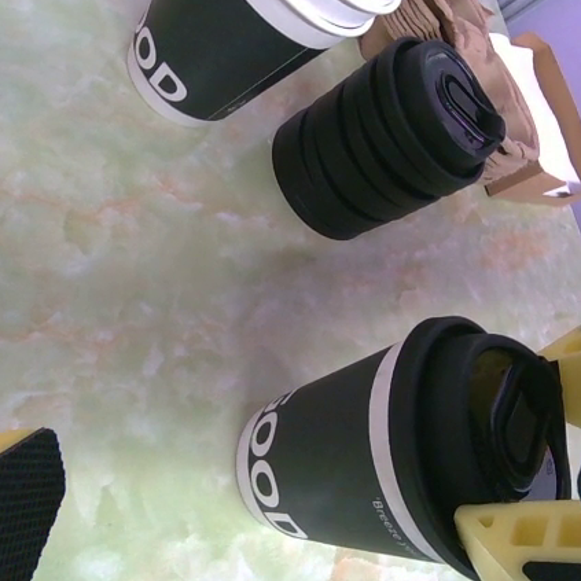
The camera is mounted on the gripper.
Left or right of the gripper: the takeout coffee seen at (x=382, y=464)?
Right.

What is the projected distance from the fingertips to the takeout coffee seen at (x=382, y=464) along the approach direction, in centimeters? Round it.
Estimated 5cm.

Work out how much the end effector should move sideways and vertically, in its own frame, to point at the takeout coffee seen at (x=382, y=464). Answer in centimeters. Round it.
You'd move 2cm to the right and 7cm down.

